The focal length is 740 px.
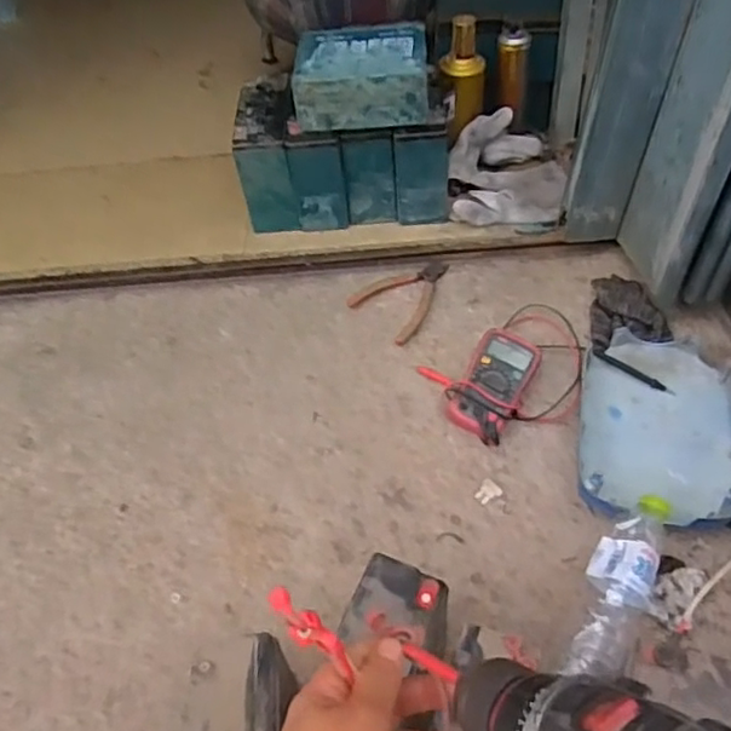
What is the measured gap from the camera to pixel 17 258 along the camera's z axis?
1188 millimetres

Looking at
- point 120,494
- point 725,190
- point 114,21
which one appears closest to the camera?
point 725,190

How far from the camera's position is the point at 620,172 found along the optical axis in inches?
37.47

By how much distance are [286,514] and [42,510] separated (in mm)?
306

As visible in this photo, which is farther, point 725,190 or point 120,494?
point 120,494

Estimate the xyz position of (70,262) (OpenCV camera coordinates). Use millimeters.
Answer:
(-471, -165, 1174)

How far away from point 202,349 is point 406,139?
40.6 cm

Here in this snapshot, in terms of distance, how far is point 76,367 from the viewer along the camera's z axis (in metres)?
1.033

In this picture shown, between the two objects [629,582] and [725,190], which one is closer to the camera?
[629,582]

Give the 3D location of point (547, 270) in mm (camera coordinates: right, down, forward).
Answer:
(260, -136, 1050)

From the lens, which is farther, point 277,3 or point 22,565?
point 277,3

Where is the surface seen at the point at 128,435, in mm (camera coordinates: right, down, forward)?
(-309, 91, 959)

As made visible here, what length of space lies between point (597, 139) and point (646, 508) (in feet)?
1.482

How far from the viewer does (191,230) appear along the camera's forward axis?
1.176 meters

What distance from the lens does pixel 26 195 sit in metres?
1.293

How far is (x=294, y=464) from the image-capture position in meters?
0.916

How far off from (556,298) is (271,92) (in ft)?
1.723

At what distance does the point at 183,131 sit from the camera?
1.418 metres

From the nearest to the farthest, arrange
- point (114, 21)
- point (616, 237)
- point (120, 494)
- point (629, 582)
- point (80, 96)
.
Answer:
1. point (629, 582)
2. point (120, 494)
3. point (616, 237)
4. point (80, 96)
5. point (114, 21)

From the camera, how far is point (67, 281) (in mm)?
1120

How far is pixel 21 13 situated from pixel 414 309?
1.478 meters

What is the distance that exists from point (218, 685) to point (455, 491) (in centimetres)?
37.1

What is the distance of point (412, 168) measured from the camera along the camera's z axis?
1044 millimetres
